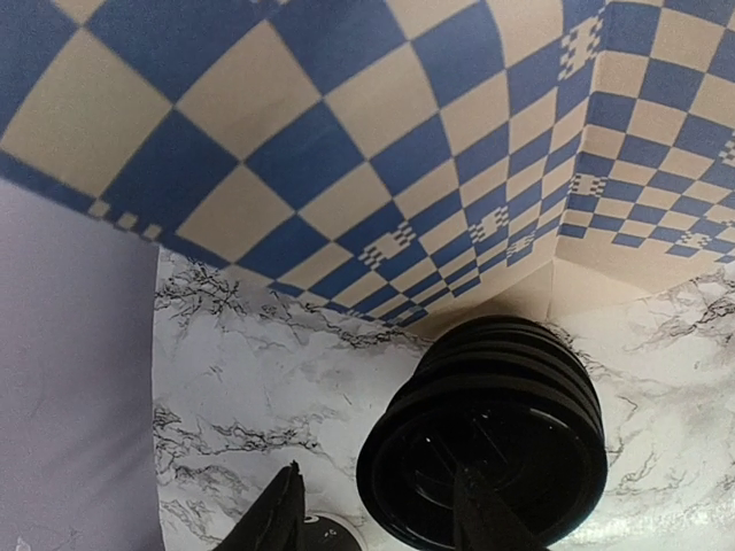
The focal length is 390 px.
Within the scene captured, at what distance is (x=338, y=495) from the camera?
0.821 ft

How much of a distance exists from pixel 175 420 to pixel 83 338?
12.3 cm

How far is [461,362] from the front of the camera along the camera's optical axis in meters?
0.121

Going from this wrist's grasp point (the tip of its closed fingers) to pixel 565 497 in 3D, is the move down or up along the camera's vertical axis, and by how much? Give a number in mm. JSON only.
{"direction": "down", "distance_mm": 28}

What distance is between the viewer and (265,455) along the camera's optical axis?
10.76 inches

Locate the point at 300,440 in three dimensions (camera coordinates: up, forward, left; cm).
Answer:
(-11.5, 26.7, 5.5)

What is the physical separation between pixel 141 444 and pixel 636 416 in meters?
0.438

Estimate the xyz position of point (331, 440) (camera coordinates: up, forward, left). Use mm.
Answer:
(-111, 259, 31)

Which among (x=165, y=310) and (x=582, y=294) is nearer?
(x=582, y=294)

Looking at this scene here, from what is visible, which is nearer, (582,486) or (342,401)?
(582,486)

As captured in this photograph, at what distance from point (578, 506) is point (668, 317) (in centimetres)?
15.6

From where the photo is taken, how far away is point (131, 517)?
29.7 centimetres

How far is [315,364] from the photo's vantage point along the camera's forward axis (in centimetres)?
27.3

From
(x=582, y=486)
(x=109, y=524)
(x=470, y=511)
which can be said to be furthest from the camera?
(x=109, y=524)

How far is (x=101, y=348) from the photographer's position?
0.315m

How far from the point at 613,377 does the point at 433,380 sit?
0.161 m

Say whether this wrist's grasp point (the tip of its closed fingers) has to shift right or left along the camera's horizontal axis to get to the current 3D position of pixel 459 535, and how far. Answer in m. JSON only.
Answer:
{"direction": "right", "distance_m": 0.021}

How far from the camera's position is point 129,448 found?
1.073 ft

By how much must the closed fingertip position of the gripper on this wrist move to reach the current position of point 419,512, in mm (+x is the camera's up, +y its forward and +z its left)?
(-39, 44, -17)

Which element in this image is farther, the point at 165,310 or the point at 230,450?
the point at 165,310

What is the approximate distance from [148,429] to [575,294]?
1.300ft

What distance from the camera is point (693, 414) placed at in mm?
184

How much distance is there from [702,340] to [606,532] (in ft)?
0.461

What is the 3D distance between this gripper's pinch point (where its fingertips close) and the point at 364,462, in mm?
38

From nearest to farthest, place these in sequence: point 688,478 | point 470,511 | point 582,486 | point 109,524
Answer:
point 470,511
point 582,486
point 688,478
point 109,524

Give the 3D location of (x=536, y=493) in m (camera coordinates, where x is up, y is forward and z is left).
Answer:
(-0.082, 0.128, -0.063)

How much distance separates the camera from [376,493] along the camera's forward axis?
132 millimetres
